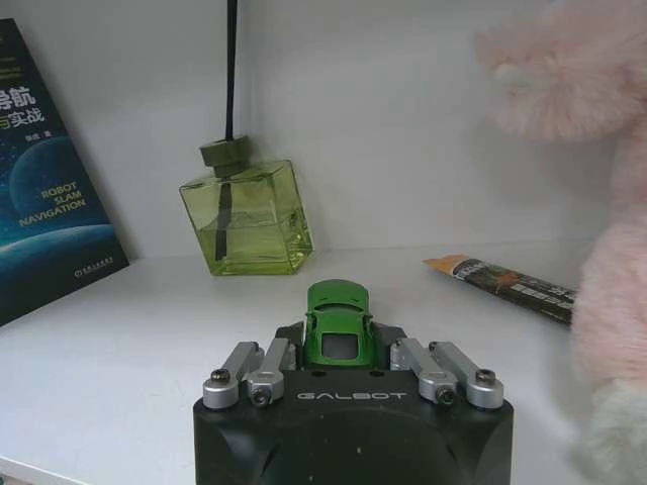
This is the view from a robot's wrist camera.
Question: How far back from the lens is the green toy car at (339,321)? Give it in meters. Roughly is fine.
Answer: Close to 0.21 m.

Question: How far back from the lens is point (344,366)? Give it in meters. Roughly is fine.
Answer: Close to 0.19 m.

Question: How far back from the lens is the wrapped snack bar at (511,284)? Give it in meters. Roughly is fine.
Answer: Close to 0.23 m.

Question: How far back from the lens is point (337,284)? Give it in meters. Roughly is fine.
Answer: Close to 0.24 m.

Question: How far back from the lens is point (514,345)? Give it in meters. Roughly is fine.
Answer: Close to 0.20 m.

Question: How far back from the lens is point (398,289)? Give it in meters. Roughly is fine.
Answer: Close to 0.27 m.

Question: Can you estimate how far point (398,289) is from the green toy car at (339,321)? Give it in meters. Roughly is fine.
Answer: About 0.07 m, straight-line.

Question: Report the point-to-point distance between point (499,356) and point (527,295). Give it in meters. Roughly is fine.
Answer: About 0.04 m apart.

